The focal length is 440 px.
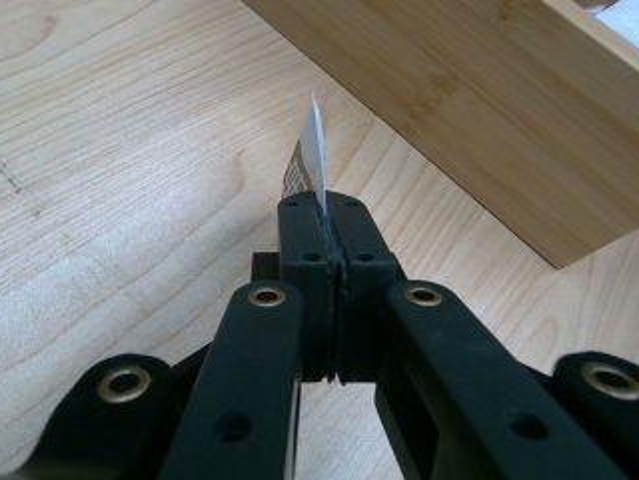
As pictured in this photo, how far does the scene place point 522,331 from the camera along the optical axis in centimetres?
17.1

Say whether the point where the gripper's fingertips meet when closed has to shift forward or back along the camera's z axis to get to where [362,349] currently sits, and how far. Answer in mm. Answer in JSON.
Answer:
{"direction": "back", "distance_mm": 27}

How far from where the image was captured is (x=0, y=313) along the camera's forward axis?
0.112 m

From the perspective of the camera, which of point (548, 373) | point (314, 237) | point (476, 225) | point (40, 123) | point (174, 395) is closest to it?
point (174, 395)

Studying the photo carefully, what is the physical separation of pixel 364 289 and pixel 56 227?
102 millimetres

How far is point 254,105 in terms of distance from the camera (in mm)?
181

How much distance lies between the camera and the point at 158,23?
0.186m

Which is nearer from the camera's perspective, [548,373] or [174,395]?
[174,395]

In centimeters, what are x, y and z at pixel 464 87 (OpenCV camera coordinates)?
(5.5, -5.9, 17.0)

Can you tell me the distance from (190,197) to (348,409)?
8.7 cm

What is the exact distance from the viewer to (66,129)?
0.145 metres

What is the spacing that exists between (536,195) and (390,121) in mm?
68

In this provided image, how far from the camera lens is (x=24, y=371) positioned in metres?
0.107

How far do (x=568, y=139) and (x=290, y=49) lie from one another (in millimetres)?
125

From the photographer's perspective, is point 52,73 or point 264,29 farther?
point 264,29

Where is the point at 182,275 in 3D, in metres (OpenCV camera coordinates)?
(-0.044, 0.011, 0.135)

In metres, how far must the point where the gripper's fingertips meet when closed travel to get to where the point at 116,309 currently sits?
0.065

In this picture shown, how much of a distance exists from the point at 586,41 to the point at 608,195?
0.054 metres

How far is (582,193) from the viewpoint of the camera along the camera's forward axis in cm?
16.6

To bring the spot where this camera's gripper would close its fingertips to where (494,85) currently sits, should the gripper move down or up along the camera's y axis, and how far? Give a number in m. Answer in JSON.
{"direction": "up", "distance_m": 0.059}

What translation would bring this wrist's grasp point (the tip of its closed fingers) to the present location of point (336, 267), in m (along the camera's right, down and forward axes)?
(0.002, 0.003, -0.028)

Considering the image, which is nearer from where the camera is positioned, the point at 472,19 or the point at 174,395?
the point at 174,395

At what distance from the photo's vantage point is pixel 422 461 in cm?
6.6

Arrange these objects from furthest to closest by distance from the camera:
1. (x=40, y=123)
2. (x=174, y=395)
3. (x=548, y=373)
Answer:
(x=548, y=373) > (x=40, y=123) > (x=174, y=395)

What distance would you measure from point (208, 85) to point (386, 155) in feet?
0.267

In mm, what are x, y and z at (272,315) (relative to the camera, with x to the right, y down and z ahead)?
(-8, 12, 70)

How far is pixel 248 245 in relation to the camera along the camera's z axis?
0.485 feet
